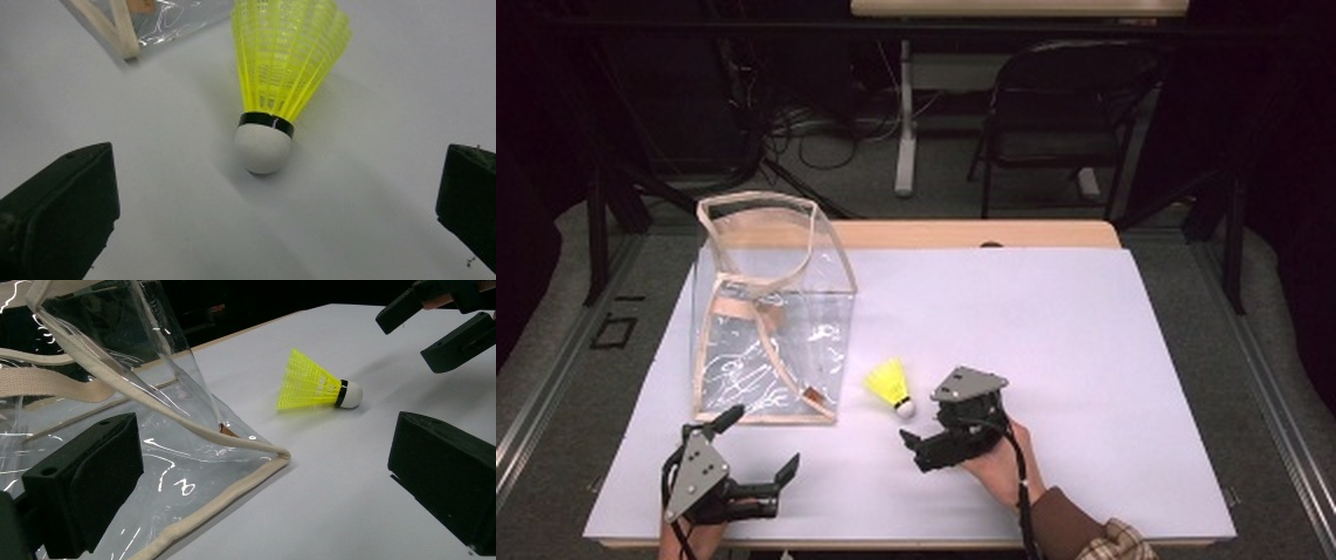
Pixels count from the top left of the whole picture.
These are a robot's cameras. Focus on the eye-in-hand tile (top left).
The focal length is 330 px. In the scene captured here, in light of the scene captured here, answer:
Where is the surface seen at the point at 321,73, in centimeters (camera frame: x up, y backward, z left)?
(3.2, -15.9, -3.6)

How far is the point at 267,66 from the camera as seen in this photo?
151 mm

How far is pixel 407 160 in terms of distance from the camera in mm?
169

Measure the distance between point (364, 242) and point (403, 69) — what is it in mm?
117

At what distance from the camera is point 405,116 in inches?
7.28

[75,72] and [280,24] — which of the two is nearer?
[280,24]

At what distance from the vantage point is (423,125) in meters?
0.181

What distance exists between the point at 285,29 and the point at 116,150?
102mm

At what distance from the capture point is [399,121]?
0.600 ft

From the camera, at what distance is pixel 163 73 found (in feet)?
0.653

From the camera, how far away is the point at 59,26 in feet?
0.725

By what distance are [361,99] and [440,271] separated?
0.096 meters

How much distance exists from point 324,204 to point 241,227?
4.0cm

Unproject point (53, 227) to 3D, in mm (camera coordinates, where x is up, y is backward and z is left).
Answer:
(-16, -61, 36)

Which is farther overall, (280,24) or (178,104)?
(178,104)

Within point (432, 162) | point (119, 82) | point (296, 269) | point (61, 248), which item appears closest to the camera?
point (61, 248)

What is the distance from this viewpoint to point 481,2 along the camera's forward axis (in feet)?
0.812
